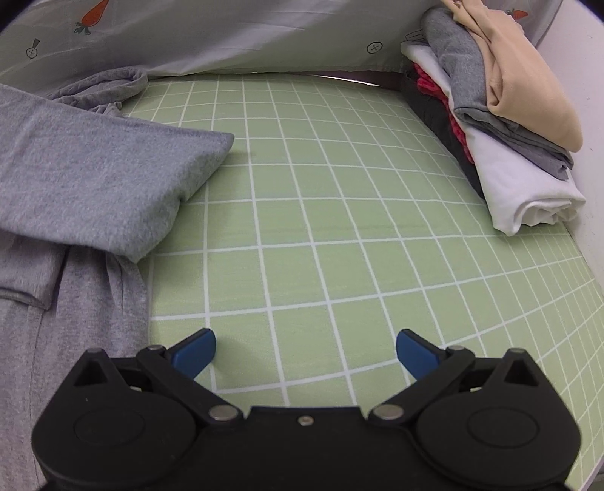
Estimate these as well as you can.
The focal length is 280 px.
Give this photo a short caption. Robot gripper facing folded clothes
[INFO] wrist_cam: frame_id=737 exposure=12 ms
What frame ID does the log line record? 737
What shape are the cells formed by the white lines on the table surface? Squares
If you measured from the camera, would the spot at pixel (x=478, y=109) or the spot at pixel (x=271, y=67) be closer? The spot at pixel (x=478, y=109)
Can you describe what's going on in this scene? A black gripper with two blue-padded fingers is in front of a green surface with white grid lines. Grey fabric lies on the left, and a stack of folded fabrics in beige, grey, white, red and black sits at the back right. A pale sheet with small vegetable pictures hangs along the back.
